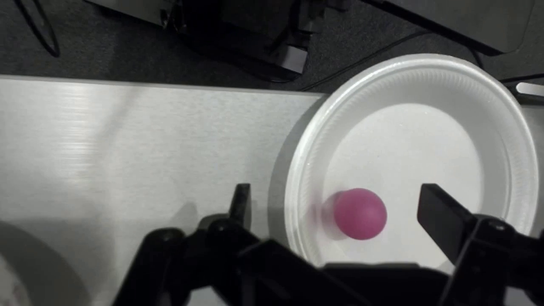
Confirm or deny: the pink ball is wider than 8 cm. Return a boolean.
false
